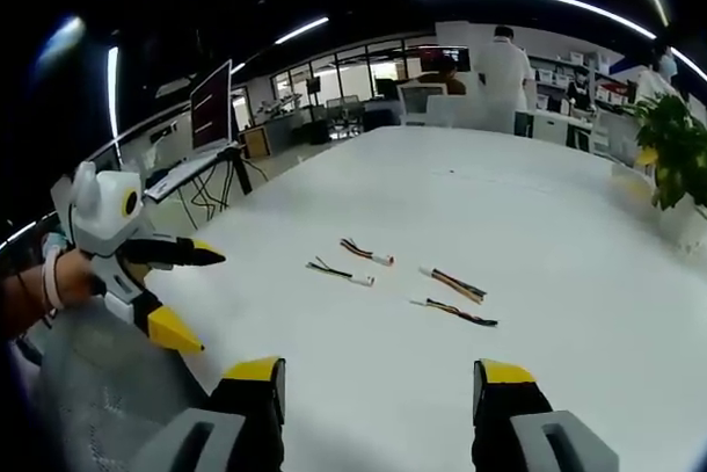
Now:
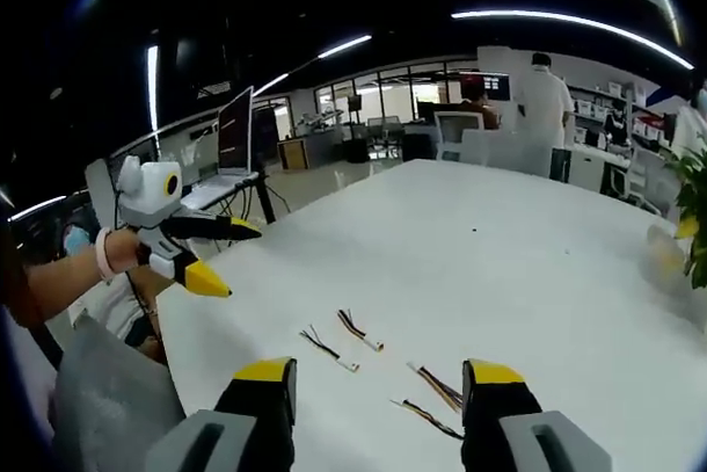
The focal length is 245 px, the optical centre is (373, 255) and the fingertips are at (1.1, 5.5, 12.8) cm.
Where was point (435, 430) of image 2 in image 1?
[461, 321]
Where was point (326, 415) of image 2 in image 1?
[350, 329]
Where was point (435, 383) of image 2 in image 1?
[451, 281]
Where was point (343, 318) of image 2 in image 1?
[347, 245]
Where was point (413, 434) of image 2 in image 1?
[438, 328]
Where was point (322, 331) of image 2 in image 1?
[329, 259]
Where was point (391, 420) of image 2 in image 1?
[413, 320]
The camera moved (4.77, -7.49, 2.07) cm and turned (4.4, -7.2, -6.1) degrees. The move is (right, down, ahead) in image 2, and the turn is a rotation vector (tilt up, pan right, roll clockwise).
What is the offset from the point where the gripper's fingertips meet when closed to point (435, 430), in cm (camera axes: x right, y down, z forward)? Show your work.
Same point in image 1: (461, 321)
Lens distortion: too large to triangulate
Depth ≈ 18.5 cm
Right of the camera ≈ 5.9 cm
Down from the camera ≈ 16.7 cm
Offset = (right, down, depth) − fingertips = (5.9, 16.7, 18.5) − (1.1, 5.5, 12.8) = (4.8, 11.2, 5.7) cm
Would the fingertips close on that exact spot? no
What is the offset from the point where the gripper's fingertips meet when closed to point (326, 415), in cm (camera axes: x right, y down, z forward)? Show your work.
Same point in image 1: (350, 329)
Lens distortion: too large to triangulate
Depth ≈ 21.0 cm
Right of the camera ≈ -4.9 cm
Down from the camera ≈ 16.5 cm
Offset = (right, down, depth) − fingertips = (-4.9, 16.5, 21.0) − (1.1, 5.5, 12.8) = (-6.0, 11.0, 8.2) cm
Would the fingertips close on that exact spot? no
